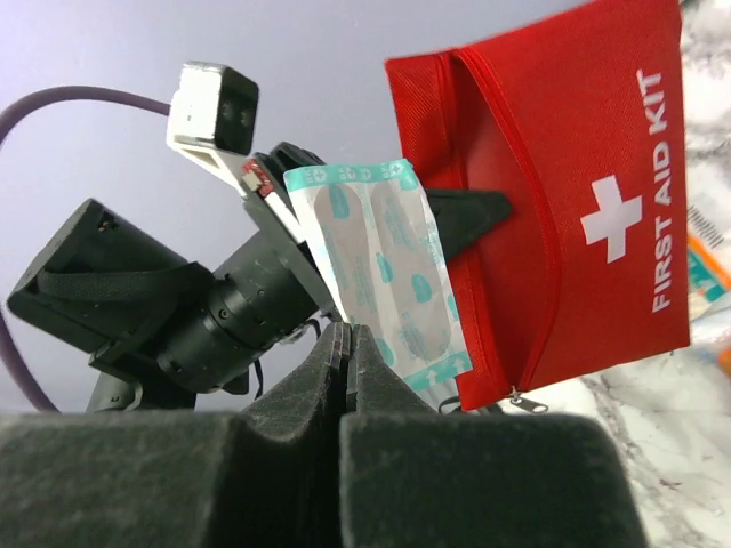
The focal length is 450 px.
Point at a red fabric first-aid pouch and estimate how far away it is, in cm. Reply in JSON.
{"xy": [556, 113], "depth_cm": 17.7}
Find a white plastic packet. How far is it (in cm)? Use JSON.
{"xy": [367, 217], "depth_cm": 17.5}
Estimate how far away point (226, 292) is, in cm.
24.1
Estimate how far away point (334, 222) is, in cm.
16.4
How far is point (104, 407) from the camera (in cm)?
25.7
